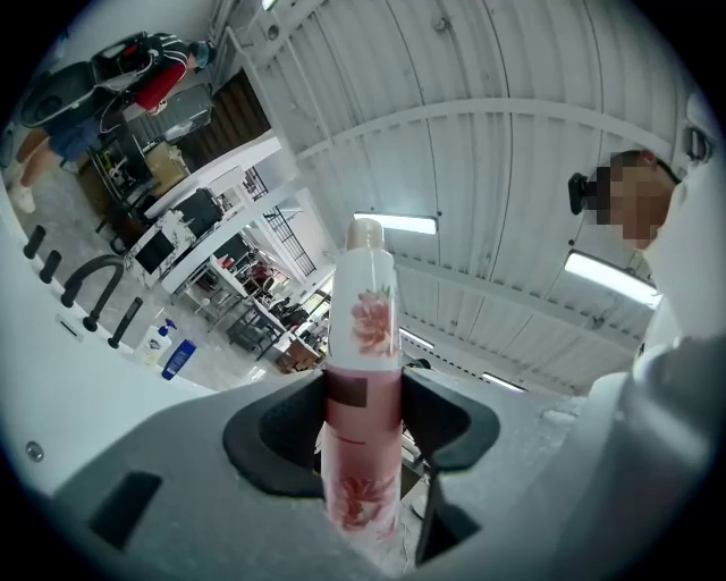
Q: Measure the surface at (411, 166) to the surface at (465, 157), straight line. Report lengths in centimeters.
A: 59.3 centimeters.
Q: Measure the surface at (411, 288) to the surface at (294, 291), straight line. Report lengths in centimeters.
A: 424.1 centimeters.
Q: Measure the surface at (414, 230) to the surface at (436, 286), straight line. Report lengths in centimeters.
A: 131.0 centimeters.
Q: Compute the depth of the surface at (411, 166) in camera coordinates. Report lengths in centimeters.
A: 160.0 centimeters.
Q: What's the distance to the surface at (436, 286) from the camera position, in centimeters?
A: 276.2 centimeters.
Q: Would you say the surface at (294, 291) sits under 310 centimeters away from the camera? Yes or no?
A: No.
